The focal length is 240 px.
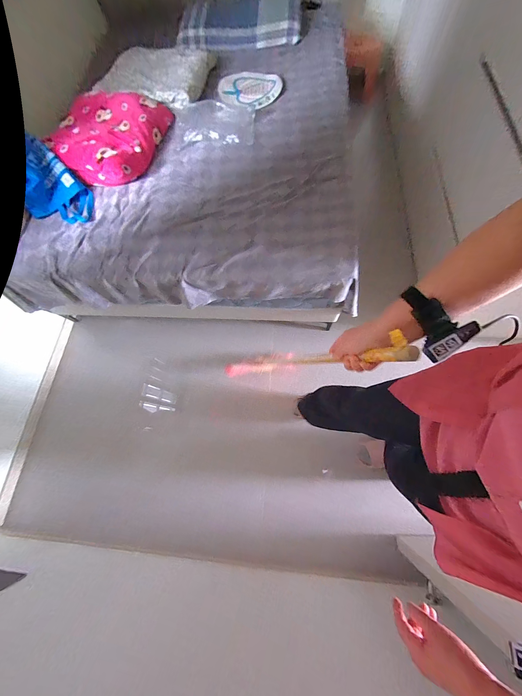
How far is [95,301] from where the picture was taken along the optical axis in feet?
3.329

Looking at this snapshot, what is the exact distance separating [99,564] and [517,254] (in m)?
1.394

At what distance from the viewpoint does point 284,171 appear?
992 millimetres

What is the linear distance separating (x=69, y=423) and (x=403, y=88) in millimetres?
2318

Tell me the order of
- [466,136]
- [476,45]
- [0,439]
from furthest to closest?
[0,439] → [466,136] → [476,45]

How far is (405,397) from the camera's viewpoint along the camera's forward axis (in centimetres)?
50.0

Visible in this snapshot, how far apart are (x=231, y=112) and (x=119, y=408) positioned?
1.654 meters

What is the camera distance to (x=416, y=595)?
0.832 m

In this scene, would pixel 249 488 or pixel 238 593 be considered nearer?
pixel 238 593

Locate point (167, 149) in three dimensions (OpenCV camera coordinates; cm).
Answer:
(-40.9, -86.8, 106.8)

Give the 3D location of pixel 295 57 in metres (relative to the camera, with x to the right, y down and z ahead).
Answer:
(0.164, -1.405, 1.184)

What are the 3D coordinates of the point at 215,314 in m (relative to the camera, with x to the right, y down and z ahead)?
(-0.217, -0.158, 1.160)

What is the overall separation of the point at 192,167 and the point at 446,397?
3.933ft

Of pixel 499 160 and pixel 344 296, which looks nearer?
pixel 344 296

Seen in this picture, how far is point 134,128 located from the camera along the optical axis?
103.2 centimetres

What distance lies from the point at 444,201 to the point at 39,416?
2317mm

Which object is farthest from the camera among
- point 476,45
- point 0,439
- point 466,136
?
point 0,439

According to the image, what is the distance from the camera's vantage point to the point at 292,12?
1.346 m

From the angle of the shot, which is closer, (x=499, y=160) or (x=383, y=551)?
(x=383, y=551)

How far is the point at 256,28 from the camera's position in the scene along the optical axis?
1.209 metres

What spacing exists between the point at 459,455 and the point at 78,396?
67.76 inches

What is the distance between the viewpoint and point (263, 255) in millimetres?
854

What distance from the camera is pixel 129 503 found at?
1040 mm
